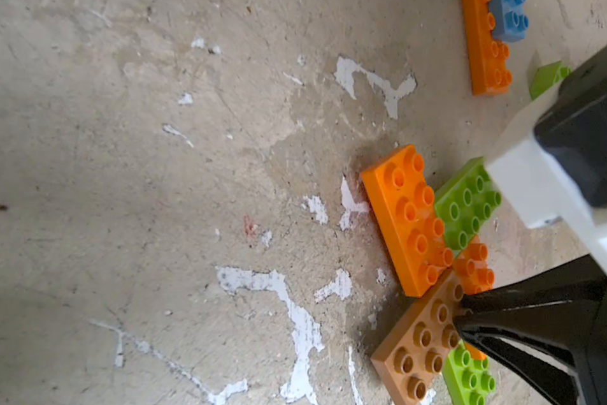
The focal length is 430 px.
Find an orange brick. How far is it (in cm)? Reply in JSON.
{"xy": [401, 195], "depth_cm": 20.0}
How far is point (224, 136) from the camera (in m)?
0.157
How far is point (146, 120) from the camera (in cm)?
13.8
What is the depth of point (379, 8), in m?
0.218
